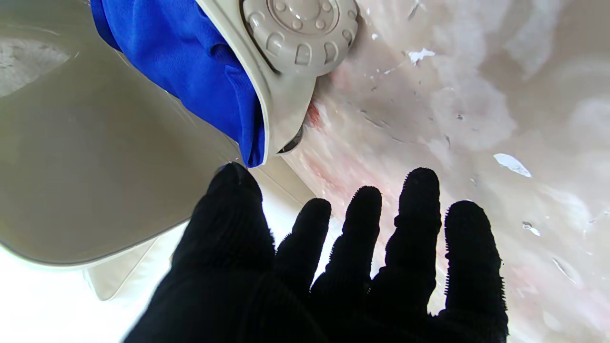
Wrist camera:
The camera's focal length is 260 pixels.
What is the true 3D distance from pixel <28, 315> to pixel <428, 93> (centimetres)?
Roughly 65.2 cm.
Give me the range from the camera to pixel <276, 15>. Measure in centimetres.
The depth is 12.2 cm.
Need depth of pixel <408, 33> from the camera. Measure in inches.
Roughly 4.9 in.
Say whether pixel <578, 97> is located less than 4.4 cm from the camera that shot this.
no
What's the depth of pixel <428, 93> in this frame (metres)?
The depth is 0.139 m.
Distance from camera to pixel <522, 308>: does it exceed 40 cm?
no
